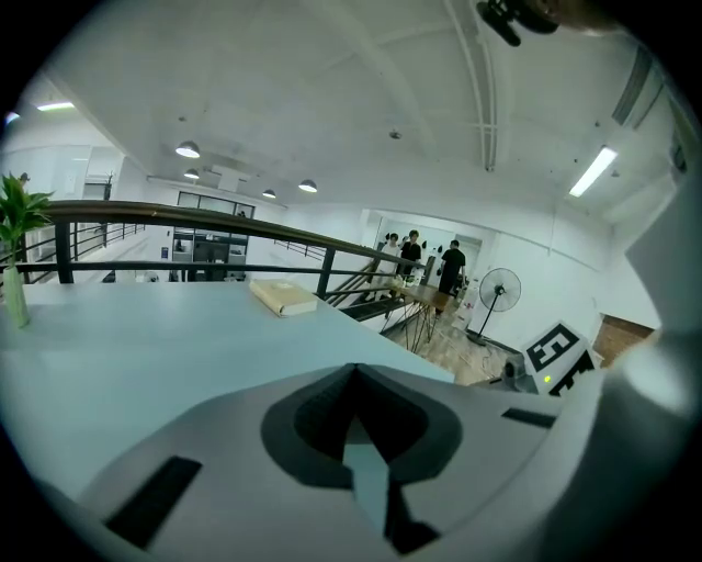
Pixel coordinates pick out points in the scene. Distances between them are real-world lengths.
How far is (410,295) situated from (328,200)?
15.160ft

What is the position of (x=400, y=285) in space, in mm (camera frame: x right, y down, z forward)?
(511, 40, 1651)

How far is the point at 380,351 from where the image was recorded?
0.428 meters

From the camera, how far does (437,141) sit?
2.487 m

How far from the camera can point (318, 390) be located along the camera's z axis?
0.247 feet

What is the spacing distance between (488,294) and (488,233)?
2.238 metres

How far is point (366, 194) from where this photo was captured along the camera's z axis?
13.736 ft

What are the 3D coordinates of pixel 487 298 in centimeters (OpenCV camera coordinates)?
(248.5, 29.1, 251.0)

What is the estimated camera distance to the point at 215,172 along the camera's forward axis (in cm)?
407.4

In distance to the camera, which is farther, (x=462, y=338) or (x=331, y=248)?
(x=462, y=338)

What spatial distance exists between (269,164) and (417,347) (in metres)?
6.599

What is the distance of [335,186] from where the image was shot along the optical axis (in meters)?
4.770

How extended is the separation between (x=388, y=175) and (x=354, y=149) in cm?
109.2

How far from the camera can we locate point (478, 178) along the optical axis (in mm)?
2564

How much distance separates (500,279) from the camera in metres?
2.357

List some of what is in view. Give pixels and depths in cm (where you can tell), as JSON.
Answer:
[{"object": "fan", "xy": [497, 291], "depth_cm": 238.1}, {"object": "black railing", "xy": [165, 214]}]

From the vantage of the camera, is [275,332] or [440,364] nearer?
[275,332]

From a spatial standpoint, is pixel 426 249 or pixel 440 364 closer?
pixel 440 364
